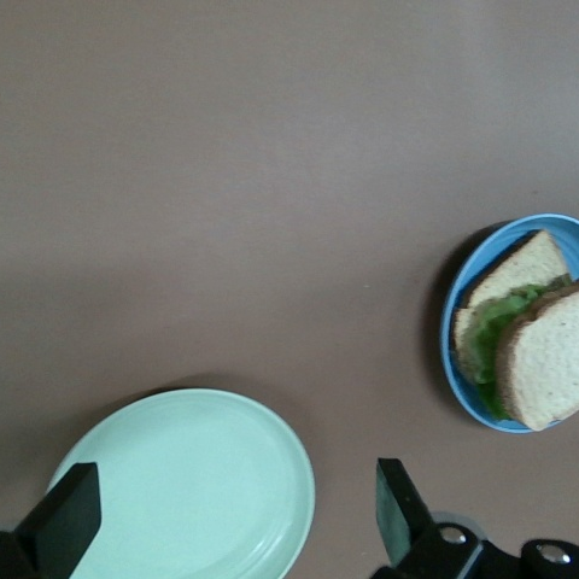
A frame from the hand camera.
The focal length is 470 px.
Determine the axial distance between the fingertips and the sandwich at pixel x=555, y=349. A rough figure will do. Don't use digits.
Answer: twenty-three centimetres
